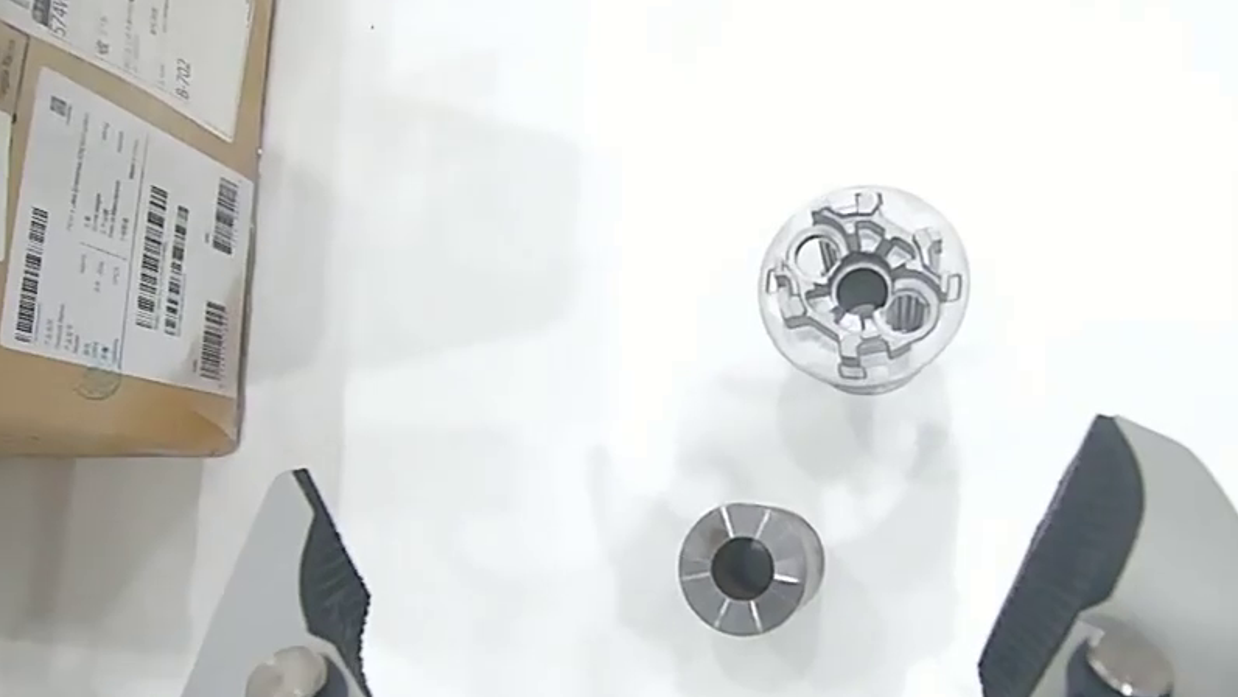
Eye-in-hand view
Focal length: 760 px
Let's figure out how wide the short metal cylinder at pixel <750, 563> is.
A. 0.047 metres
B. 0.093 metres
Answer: A.
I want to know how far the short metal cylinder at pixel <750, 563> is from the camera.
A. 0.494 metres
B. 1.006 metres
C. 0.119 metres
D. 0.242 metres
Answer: D.
